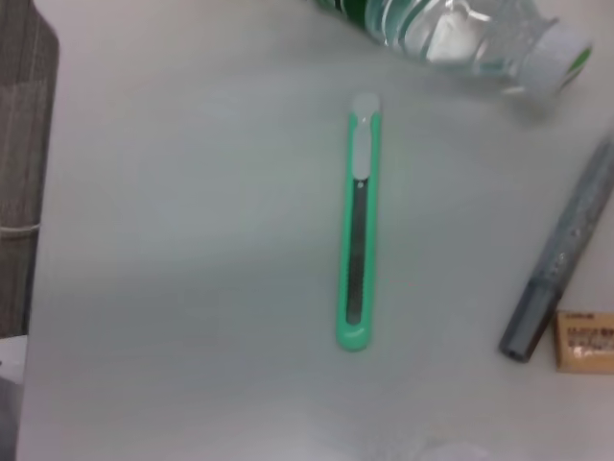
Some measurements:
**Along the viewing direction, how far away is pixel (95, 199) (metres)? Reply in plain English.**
Pixel (95, 199) is at a depth of 0.296 m.

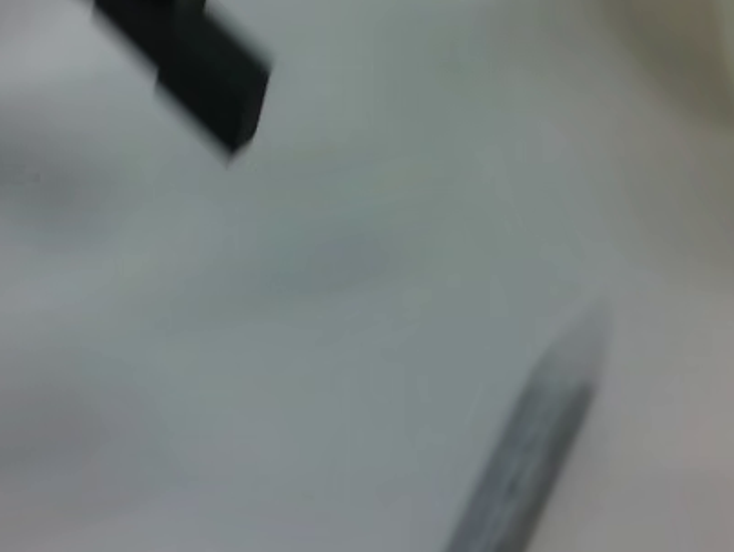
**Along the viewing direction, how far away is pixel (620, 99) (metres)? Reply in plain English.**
Pixel (620, 99) is at a depth of 0.275 m.

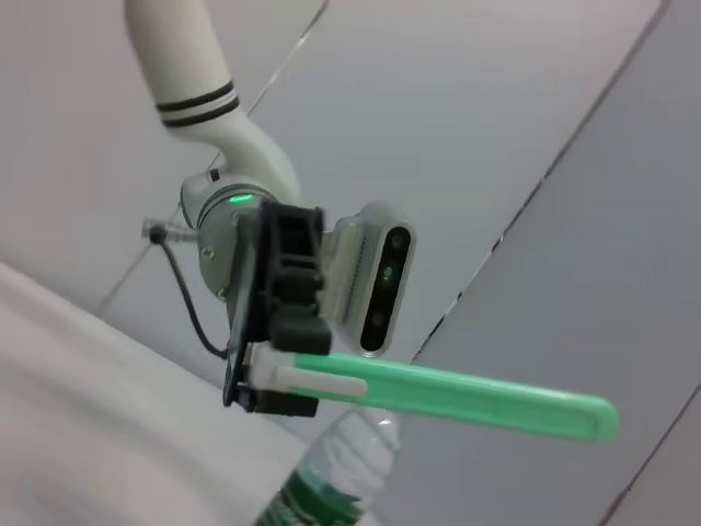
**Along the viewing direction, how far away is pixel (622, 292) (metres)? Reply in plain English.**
Pixel (622, 292) is at a depth of 0.768 m.

